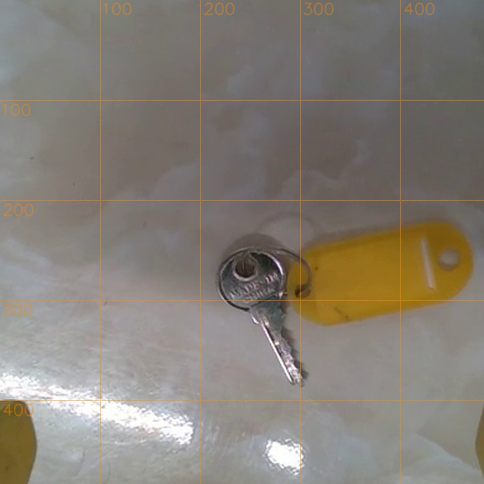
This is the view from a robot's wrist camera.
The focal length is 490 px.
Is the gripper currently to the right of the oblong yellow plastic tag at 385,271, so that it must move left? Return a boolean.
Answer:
false
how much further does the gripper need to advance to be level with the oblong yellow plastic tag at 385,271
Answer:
Roughly 4.2 cm.
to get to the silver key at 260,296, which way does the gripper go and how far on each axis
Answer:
To get to the silver key at 260,296: 0.1 cm to the right, 0.1 cm up and 4.3 cm forward.
